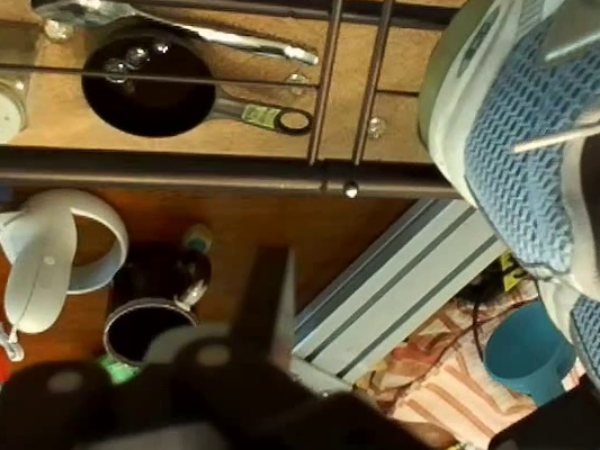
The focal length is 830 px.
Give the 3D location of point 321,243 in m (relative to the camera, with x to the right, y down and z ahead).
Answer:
(0.020, 0.016, 0.750)

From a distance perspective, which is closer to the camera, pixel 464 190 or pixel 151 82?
pixel 464 190

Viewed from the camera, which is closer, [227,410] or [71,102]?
[227,410]

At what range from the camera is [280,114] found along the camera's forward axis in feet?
2.035

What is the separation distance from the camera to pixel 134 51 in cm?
59.7

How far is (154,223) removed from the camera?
2.326ft

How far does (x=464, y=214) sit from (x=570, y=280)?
0.463 m

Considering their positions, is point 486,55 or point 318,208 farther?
point 318,208

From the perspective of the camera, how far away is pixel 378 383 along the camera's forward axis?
851 mm

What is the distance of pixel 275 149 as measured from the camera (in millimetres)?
674

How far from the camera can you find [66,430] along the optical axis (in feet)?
0.331

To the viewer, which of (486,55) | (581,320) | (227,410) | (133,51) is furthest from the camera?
(133,51)

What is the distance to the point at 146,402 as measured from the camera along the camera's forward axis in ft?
0.378

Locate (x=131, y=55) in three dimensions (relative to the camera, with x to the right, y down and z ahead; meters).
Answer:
(-0.121, -0.122, 0.599)

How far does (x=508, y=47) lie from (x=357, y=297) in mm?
497

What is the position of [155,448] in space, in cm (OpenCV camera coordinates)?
(-1.9, 3.0, 11.6)

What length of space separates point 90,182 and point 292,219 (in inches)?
17.02

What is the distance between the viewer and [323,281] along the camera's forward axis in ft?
2.555

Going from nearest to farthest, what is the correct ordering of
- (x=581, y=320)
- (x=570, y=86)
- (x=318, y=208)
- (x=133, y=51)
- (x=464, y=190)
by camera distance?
(x=570, y=86)
(x=464, y=190)
(x=581, y=320)
(x=133, y=51)
(x=318, y=208)

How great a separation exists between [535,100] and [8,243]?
1.648ft

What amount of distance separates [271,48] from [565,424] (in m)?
0.331

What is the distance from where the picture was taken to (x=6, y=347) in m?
0.611

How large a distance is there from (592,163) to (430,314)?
51.6cm
